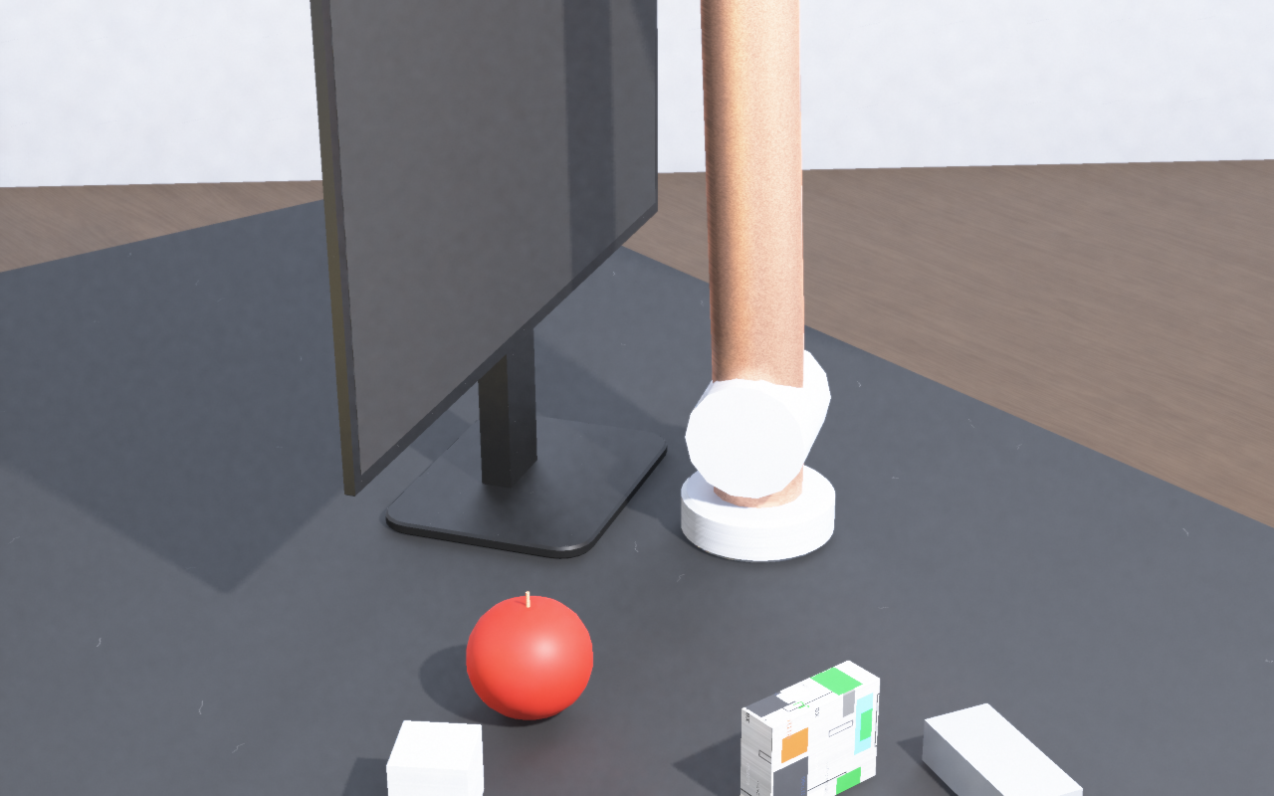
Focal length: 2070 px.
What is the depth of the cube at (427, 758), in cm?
122.4
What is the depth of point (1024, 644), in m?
1.43
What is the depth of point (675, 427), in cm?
175.6
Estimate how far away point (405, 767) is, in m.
1.21
